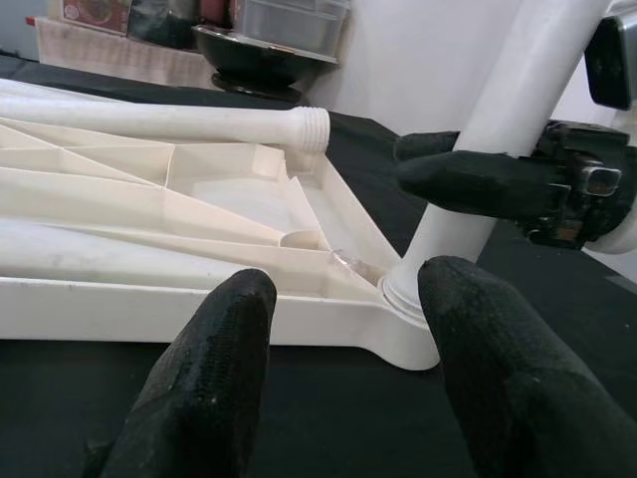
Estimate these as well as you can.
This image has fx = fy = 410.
Input: From the camera, how far is pixel 197,150? Tell me briefly.
Output: Estimated at 39.0 cm.
Input: Camera-to-pixel 374,108 range? Tell me briefly.
Output: Estimated at 90.3 cm.
Input: Pixel 155,80 vs pixel 145,246: is the first one nearer the camera?
Output: no
Input: Are the camera and pixel 172,251 separated by more than 40 cm?
Output: no
